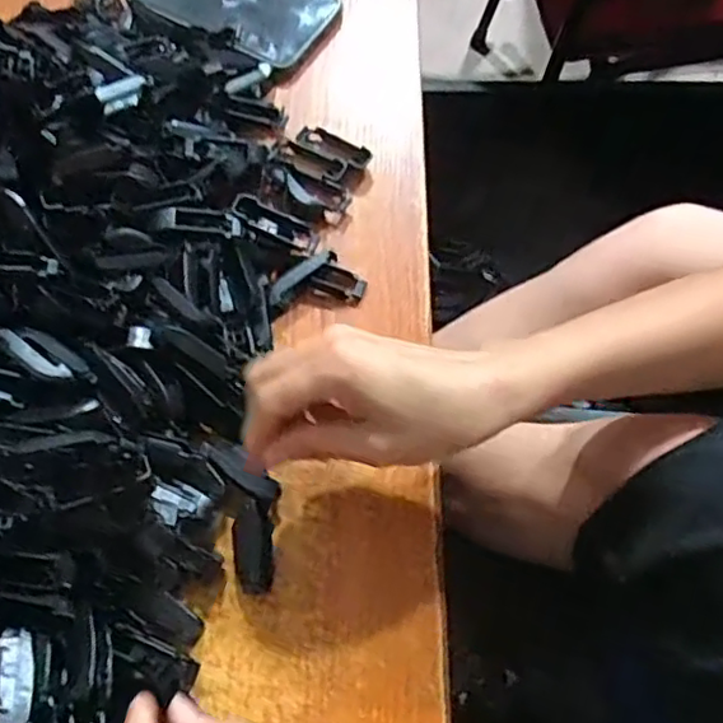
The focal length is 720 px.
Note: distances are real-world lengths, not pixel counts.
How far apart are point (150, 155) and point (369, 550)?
0.896 ft

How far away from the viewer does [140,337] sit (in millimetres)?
388

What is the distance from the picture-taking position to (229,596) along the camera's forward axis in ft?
1.252

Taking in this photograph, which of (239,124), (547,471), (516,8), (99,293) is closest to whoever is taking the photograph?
(99,293)

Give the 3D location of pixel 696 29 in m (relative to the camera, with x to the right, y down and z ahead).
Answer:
(0.361, -0.366, 0.859)

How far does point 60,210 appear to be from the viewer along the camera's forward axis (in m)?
0.413

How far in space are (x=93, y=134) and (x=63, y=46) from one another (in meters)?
0.071

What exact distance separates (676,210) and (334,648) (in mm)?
346

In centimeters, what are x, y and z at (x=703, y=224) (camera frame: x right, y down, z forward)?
(20.9, -8.6, 48.9)

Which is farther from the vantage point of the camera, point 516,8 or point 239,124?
point 516,8

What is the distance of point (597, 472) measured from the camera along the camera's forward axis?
1.304ft

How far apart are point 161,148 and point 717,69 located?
0.710 meters

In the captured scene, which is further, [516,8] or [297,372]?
[516,8]

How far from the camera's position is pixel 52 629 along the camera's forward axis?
32.8 cm

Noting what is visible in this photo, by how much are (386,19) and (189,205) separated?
0.738ft

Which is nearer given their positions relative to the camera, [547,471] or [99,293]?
[99,293]

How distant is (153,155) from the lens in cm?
44.3

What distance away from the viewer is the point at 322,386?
0.313 m

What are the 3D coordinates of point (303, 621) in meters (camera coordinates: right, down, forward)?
(-0.032, 0.135, 0.376)

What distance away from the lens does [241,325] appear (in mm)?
428

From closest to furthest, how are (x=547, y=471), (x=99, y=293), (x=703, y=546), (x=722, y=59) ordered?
(x=703, y=546) < (x=99, y=293) < (x=547, y=471) < (x=722, y=59)

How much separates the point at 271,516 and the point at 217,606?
0.183 feet

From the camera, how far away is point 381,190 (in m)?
0.479
